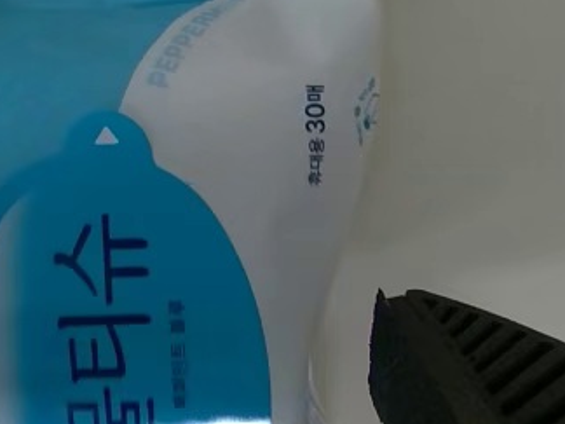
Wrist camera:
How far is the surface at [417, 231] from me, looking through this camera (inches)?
6.5 inches
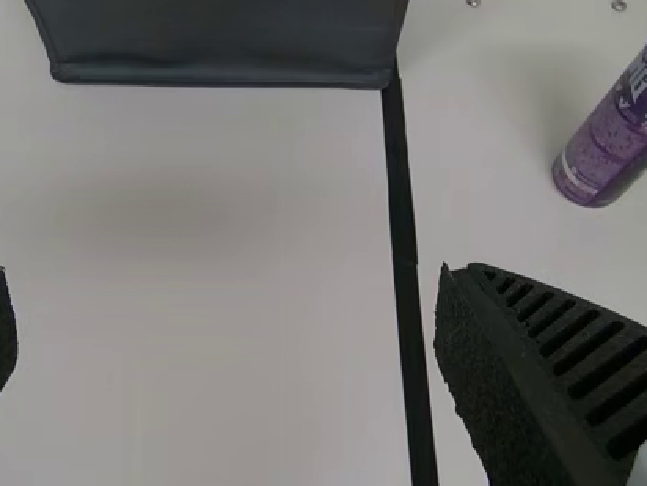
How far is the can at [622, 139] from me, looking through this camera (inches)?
17.3 inches
